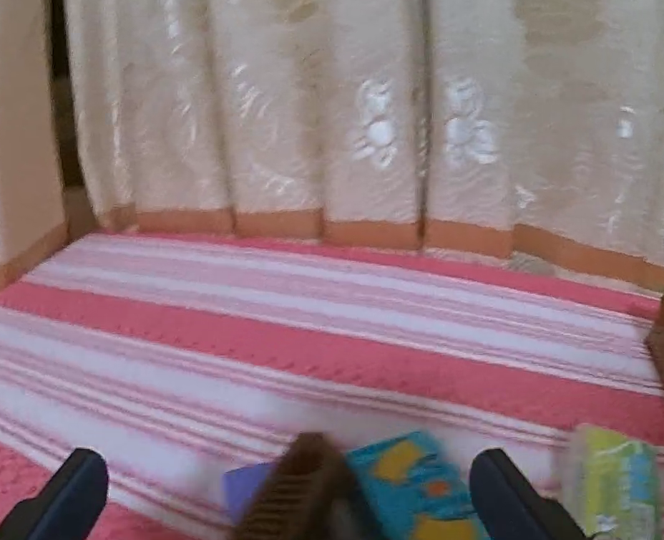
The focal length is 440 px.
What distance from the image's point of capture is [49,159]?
410mm

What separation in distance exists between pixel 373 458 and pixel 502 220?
29.6 centimetres

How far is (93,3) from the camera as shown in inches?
14.24

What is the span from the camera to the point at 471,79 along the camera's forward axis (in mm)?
330

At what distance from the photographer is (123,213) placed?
18.79 inches

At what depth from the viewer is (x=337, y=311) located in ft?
1.073

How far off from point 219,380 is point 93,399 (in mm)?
79

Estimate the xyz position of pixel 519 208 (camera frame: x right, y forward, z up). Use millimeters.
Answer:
(191, 415, 66)

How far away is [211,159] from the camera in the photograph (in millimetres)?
424

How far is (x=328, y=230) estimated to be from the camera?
437mm

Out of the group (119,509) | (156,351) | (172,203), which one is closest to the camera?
(119,509)

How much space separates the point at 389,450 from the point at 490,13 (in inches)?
13.14

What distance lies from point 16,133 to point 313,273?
0.336 metres

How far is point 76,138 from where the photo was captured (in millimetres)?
446

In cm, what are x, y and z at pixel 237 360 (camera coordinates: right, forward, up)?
(-5.9, 26.6, -5.7)

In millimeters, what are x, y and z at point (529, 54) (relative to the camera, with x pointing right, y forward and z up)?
(189, 350, 208)

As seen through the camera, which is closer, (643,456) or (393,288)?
(643,456)

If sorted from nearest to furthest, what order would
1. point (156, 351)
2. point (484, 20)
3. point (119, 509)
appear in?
1. point (119, 509)
2. point (156, 351)
3. point (484, 20)

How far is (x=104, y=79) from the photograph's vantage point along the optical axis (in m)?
0.401

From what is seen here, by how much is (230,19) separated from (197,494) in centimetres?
38.4

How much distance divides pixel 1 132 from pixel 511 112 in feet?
1.554

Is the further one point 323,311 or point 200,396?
point 323,311

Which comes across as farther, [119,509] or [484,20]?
[484,20]
